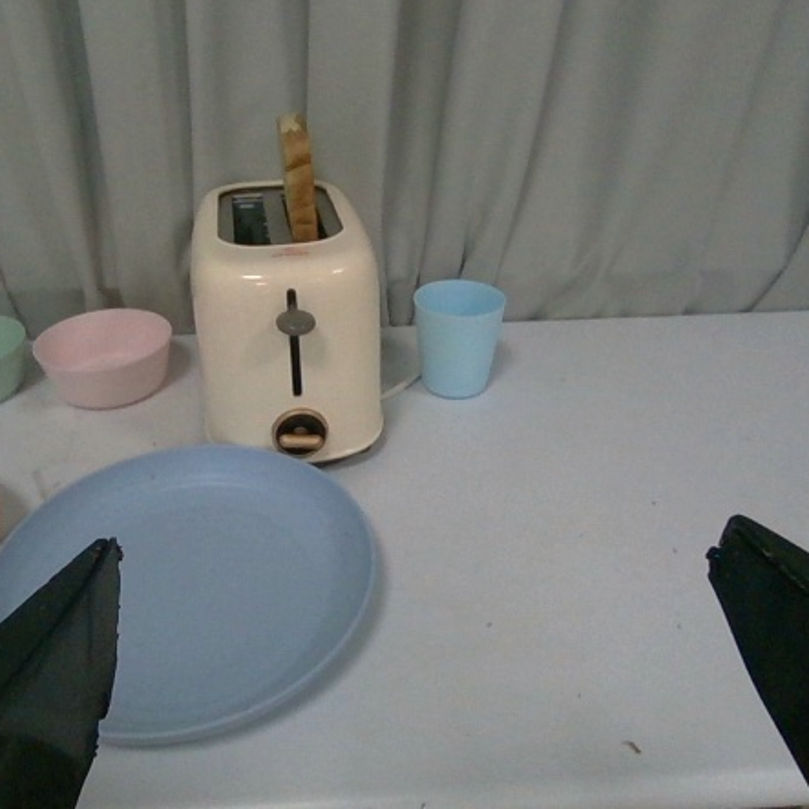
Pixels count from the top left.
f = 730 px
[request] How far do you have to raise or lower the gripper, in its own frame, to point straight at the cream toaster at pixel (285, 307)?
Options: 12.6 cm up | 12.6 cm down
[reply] 12.6 cm down
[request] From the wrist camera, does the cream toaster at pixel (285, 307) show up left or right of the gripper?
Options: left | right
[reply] left
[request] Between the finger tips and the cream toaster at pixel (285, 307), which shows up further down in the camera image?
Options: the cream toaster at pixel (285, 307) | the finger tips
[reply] the finger tips
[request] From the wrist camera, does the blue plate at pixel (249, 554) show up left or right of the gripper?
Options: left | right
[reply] left
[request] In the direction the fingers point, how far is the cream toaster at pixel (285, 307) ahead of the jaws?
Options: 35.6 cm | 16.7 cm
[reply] 35.6 cm
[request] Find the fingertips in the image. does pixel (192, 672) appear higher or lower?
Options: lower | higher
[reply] lower
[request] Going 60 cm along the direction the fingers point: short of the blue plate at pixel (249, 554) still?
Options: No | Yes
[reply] No
